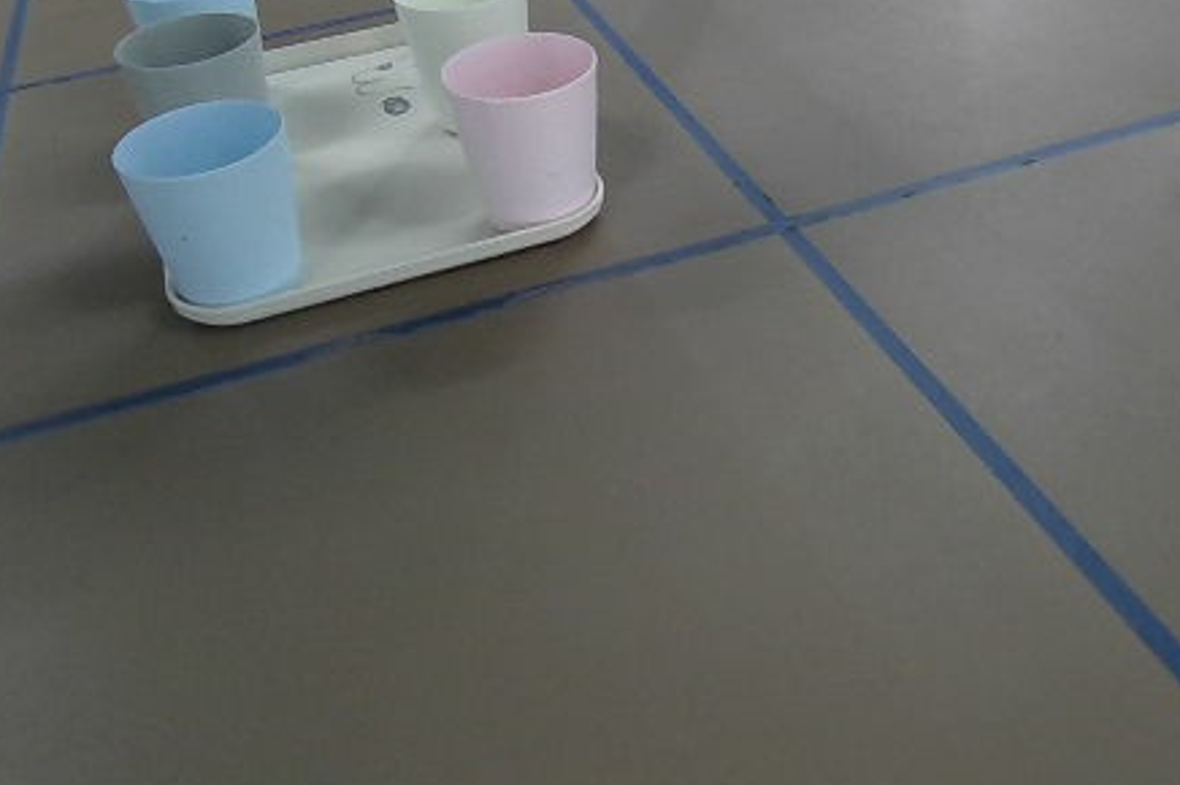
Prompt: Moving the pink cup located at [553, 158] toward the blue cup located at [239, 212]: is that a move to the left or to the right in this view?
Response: left

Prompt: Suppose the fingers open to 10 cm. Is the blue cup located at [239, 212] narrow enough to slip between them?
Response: yes

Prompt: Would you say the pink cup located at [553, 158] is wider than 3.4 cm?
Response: yes

